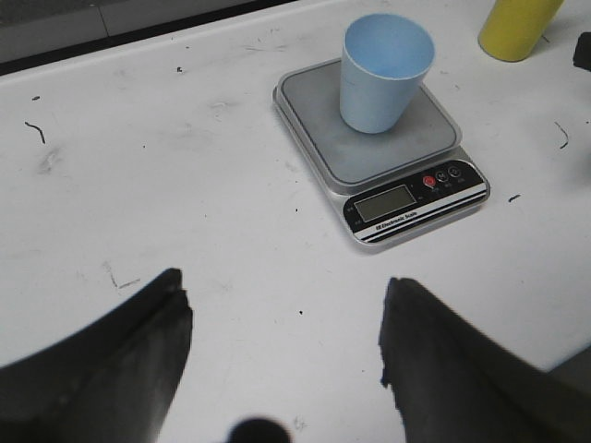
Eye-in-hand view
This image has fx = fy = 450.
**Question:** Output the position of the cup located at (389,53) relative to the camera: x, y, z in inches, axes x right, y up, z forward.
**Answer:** (3.2, 5.1, 15.7)

